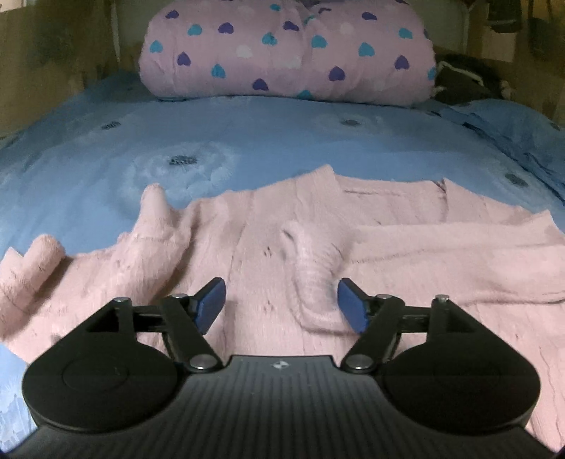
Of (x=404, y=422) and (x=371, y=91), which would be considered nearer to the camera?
(x=404, y=422)

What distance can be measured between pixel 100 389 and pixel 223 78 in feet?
2.373

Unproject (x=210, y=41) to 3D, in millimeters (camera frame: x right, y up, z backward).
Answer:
(-190, 476, -555)

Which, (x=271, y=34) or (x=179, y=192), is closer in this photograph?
(x=179, y=192)

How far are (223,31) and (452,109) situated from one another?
0.724 metres

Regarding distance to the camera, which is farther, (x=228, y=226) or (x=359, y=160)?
(x=359, y=160)

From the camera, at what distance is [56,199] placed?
0.942 ft

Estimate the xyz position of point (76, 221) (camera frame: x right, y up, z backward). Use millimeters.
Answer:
(-253, 2, -250)

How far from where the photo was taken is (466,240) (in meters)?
0.223

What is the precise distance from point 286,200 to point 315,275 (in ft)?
0.403

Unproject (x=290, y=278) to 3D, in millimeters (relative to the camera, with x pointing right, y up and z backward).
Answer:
(5, -42, -194)

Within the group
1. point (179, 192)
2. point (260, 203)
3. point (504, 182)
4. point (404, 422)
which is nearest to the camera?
point (404, 422)

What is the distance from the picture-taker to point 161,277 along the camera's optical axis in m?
0.160

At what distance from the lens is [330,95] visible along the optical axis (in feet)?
2.081

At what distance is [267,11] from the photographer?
55.0 cm

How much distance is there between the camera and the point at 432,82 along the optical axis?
0.587 m

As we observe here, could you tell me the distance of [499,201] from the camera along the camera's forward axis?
0.974 feet

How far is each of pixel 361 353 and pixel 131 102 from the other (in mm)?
1008

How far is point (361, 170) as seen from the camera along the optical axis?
34.0 centimetres

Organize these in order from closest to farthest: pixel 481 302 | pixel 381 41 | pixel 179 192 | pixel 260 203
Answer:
pixel 481 302 < pixel 260 203 < pixel 179 192 < pixel 381 41

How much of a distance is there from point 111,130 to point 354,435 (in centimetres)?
69.8

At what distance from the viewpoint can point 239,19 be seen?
54.4 cm

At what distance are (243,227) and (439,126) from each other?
2.008 feet
